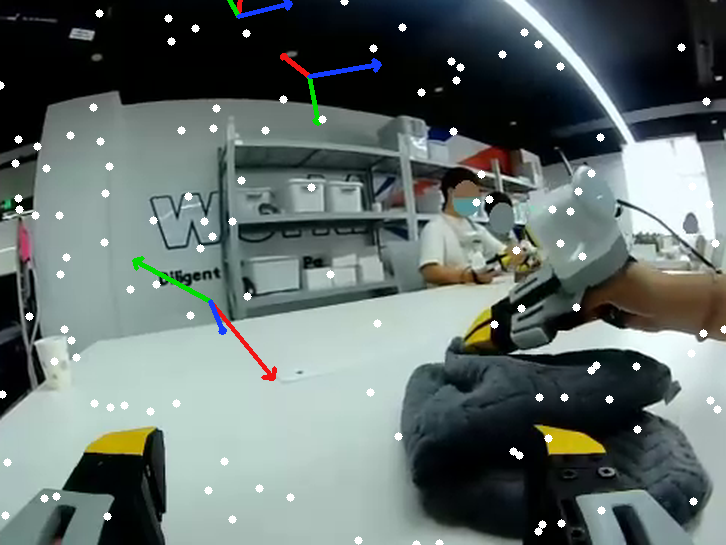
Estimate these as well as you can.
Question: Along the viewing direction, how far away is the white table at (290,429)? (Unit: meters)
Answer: Around 0.263 m.

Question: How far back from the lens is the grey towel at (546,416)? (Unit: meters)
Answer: Looks like 0.141 m.

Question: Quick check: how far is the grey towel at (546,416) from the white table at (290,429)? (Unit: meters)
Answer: roughly 0.221 m

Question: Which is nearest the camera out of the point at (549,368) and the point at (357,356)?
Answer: Closer: the point at (549,368)

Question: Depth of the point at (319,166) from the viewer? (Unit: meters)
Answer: It's about 2.827 m away.

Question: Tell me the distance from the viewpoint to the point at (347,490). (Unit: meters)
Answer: Close to 0.173 m.

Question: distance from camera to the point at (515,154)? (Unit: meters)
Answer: I'd estimate 4.812 m.

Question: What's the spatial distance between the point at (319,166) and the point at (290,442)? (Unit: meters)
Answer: 2.853 m or so.

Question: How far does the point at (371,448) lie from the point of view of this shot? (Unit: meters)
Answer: 0.225 m or so.

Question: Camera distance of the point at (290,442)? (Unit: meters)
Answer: That's 0.238 m.

